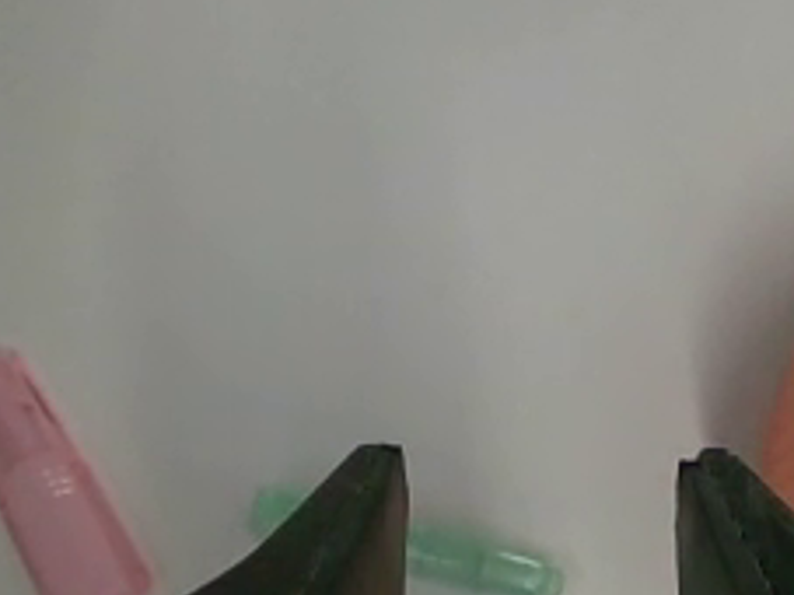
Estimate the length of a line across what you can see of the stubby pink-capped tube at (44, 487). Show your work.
Real size ≈ 2.5 cm
Edges: (2, 509), (90, 465)
Size in the image = √((90 − 2)² + (509 − 465)²) = 98 px
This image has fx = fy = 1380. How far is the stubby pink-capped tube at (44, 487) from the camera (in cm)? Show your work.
Depth = focal length × real size ÷ size in the image = 1380 × 2.5 ÷ 98 = 35.2 cm
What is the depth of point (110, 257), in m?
0.401
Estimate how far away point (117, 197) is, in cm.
40.8
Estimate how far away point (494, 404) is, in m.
0.393
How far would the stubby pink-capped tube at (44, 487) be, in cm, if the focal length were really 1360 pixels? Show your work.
Depth = focal length × real size ÷ size in the image = 1360 × 2.5 ÷ 98 = 34.7 cm
